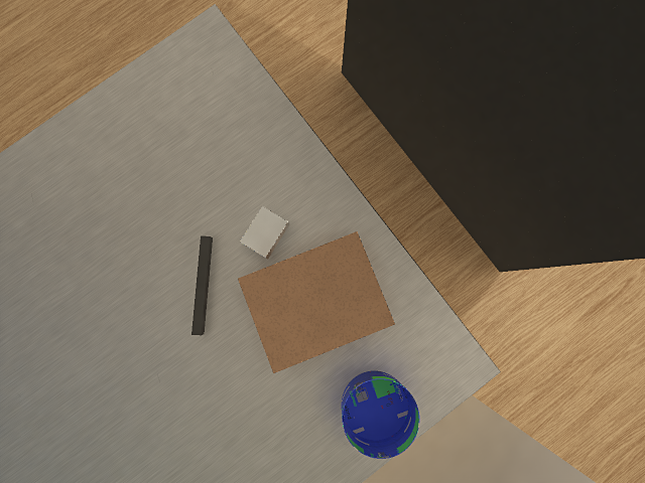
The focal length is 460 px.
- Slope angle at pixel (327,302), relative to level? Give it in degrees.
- 0°
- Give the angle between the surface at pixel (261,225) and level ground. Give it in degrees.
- 0°
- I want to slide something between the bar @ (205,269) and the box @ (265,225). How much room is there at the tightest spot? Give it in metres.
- 0.053 m
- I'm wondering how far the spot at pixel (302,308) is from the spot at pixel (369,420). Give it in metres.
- 0.227 m
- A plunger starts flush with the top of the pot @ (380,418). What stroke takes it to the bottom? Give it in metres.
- 0.075 m
